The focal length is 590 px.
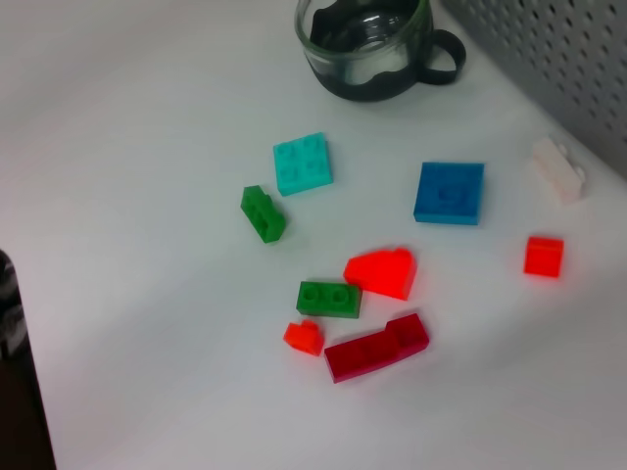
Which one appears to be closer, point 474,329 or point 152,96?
point 474,329

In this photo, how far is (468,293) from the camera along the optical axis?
0.960ft

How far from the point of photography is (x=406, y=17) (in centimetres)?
35.7

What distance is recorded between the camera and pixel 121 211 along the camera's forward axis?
383mm

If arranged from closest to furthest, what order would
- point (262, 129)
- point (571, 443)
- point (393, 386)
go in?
1. point (571, 443)
2. point (393, 386)
3. point (262, 129)

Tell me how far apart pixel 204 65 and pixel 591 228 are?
0.274 meters

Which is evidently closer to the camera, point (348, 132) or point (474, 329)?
point (474, 329)

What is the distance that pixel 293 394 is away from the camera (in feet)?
0.974

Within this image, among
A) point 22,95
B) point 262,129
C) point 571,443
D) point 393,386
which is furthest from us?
point 22,95

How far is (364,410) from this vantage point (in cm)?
28.3

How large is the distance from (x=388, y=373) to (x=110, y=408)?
154 mm

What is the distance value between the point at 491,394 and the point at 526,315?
41mm

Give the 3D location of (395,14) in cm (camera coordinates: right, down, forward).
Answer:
(4.6, -13.5, 36.1)

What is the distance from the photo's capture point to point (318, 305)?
0.302 m

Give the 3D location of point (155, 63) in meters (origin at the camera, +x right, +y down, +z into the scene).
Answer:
(-0.119, -0.127, 0.434)

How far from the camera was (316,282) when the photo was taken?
1.013 ft

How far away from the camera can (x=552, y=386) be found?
264 mm

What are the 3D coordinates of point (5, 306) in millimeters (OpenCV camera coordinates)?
(-703, 155, 1341)

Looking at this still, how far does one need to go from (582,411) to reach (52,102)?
408 mm

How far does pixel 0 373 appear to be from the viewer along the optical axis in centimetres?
120.2

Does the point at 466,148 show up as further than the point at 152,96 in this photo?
No

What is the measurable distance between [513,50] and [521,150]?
0.168 ft

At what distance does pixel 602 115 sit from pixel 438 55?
0.392 ft
